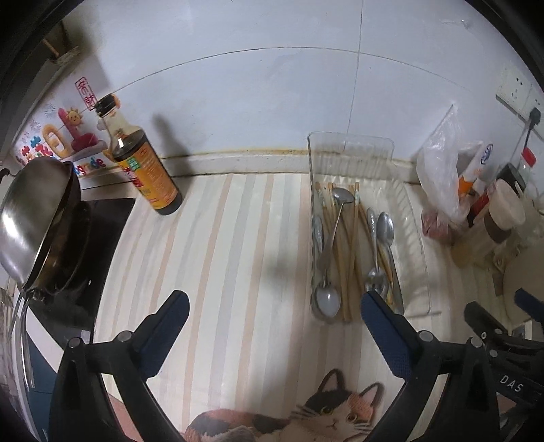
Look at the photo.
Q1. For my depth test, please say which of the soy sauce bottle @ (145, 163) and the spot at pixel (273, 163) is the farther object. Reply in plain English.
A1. Between the soy sauce bottle @ (145, 163) and the spot at pixel (273, 163), the greater distance from the camera belongs to the spot at pixel (273, 163).

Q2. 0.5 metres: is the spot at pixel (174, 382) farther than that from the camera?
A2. no

